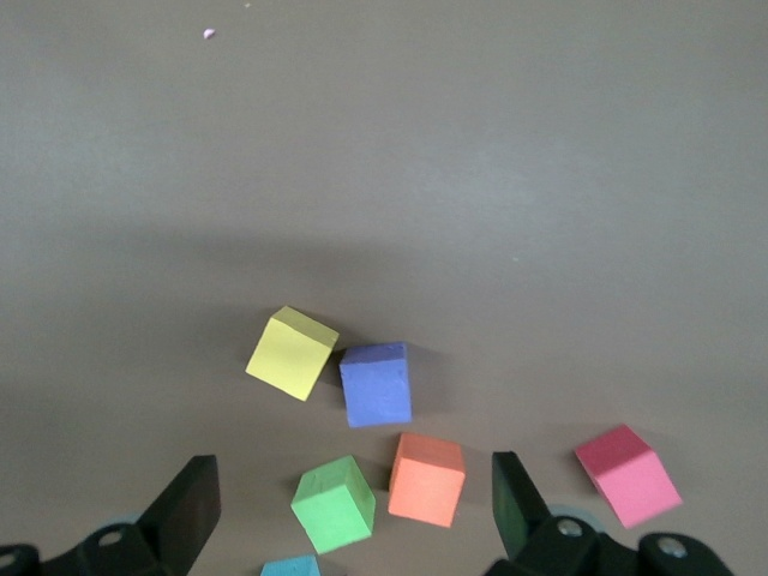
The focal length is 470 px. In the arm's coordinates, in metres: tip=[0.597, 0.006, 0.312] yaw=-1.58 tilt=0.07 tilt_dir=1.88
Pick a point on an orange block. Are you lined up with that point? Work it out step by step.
Orange block: at (427, 473)
Going straight down, the gripper lands at: (393, 306)
Offset right in the image ≈ 0.032 m
Offset up in the image ≈ -0.151 m
Image right, in the arm's axes = (cos(yaw), sin(yaw)) = (cos(-1.58), sin(-1.58)) = (-0.009, -1.000)
Image up, in the arm's axes = (-sin(yaw), cos(yaw)) = (1.000, -0.009)
Move = offset right × image right + offset up × image up = 0.032 × (-0.009, -1.000) + (-0.151) × (1.000, -0.009) = (-0.151, -0.031) m
Target = tip + move = (0.597, 0.006) + (-0.151, -0.031) = (0.446, -0.025) m
Length of the move = √((-0.151)² + (-0.031)²) = 0.154 m
Lined up (within 0.02 m)? 0.154 ≥ 0.02, so no
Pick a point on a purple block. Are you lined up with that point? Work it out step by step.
Purple block: at (375, 371)
Going straight down, the gripper lands at: (393, 306)
Offset right in the image ≈ -0.015 m
Offset up in the image ≈ -0.050 m
Image right, in the arm's axes = (cos(yaw), sin(yaw)) = (cos(-1.58), sin(-1.58)) = (-0.009, -1.000)
Image up, in the arm's axes = (-sin(yaw), cos(yaw)) = (1.000, -0.009)
Move = offset right × image right + offset up × image up = -0.015 × (-0.009, -1.000) + (-0.050) × (1.000, -0.009) = (-0.050, 0.015) m
Target = tip + move = (0.597, 0.006) + (-0.050, 0.015) = (0.547, 0.021) m
Length of the move = √((-0.050)² + 0.015²) = 0.052 m
Lined up (within 0.02 m)? 0.052 ≥ 0.02, so no
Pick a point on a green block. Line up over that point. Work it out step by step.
Green block: at (334, 503)
Going straight down, the gripper lands at: (393, 306)
Offset right in the image ≈ -0.057 m
Offset up in the image ≈ -0.184 m
Image right, in the arm's axes = (cos(yaw), sin(yaw)) = (cos(-1.58), sin(-1.58)) = (-0.009, -1.000)
Image up, in the arm's axes = (-sin(yaw), cos(yaw)) = (1.000, -0.009)
Move = offset right × image right + offset up × image up = -0.057 × (-0.009, -1.000) + (-0.184) × (1.000, -0.009) = (-0.183, 0.059) m
Target = tip + move = (0.597, 0.006) + (-0.183, 0.059) = (0.414, 0.065) m
Length of the move = √((-0.183)² + 0.059²) = 0.192 m
Lined up before moving (within 0.02 m)? 0.192 ≥ 0.02, so no
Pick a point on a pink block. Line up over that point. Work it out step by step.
Pink block: at (625, 468)
Going straight down, the gripper lands at: (393, 306)
Offset right in the image ≈ 0.216 m
Offset up in the image ≈ -0.146 m
Image right, in the arm's axes = (cos(yaw), sin(yaw)) = (cos(-1.58), sin(-1.58)) = (-0.009, -1.000)
Image up, in the arm's axes = (-sin(yaw), cos(yaw)) = (1.000, -0.009)
Move = offset right × image right + offset up × image up = 0.216 × (-0.009, -1.000) + (-0.146) × (1.000, -0.009) = (-0.148, -0.215) m
Target = tip + move = (0.597, 0.006) + (-0.148, -0.215) = (0.449, -0.209) m
Length of the move = √((-0.148)² + (-0.215)²) = 0.261 m
Lined up before moving (within 0.02 m)? 0.261 ≥ 0.02, so no
